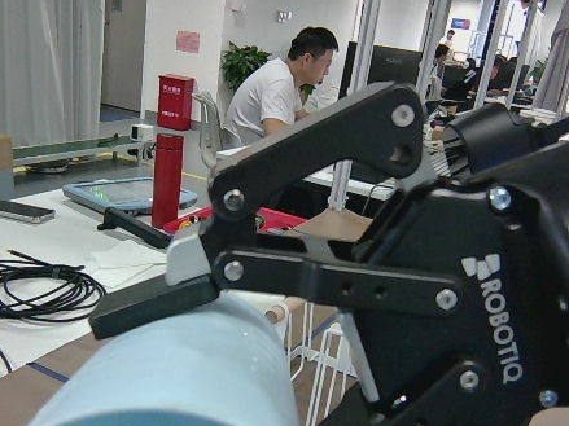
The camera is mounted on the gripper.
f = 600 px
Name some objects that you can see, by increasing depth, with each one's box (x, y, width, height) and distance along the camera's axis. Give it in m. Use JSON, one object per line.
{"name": "red cylinder", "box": [152, 135, 32, 93], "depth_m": 1.366}
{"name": "blue tray", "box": [62, 177, 135, 37], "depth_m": 1.525}

